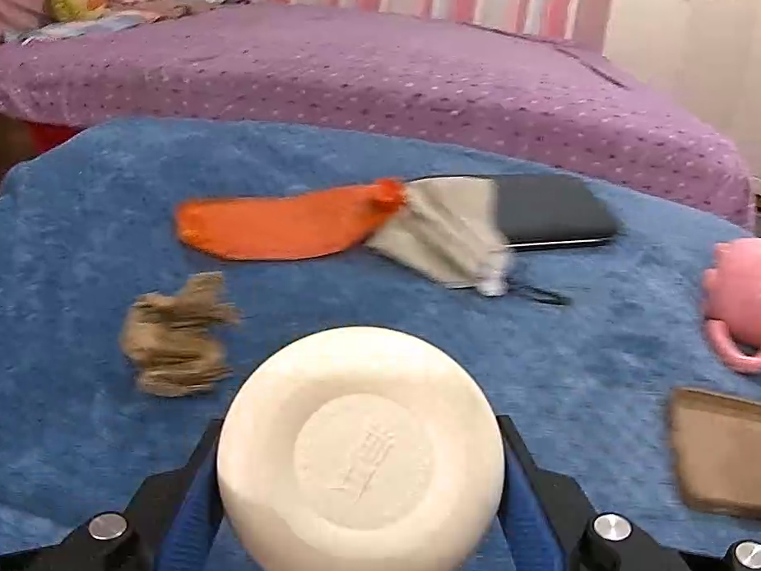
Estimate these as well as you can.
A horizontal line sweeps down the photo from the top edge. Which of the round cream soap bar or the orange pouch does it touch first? The orange pouch.
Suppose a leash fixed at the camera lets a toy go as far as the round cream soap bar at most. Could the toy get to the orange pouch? No.
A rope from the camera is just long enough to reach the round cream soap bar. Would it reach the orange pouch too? No.
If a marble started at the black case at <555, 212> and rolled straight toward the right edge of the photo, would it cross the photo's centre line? No.
